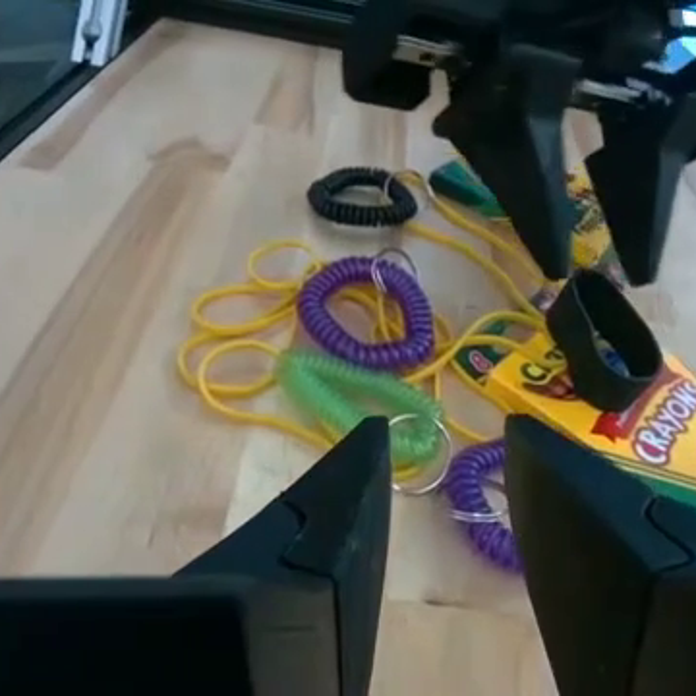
Q1. Does the hand's line of travel pass the black coil seen at (362, 194) at a distance of 1.4cm or less?
A1. Nope

Q2. The black coil seen at (362, 194) — how far ahead of the fingertips along the approach axis?
A2. Approximately 22.4cm.

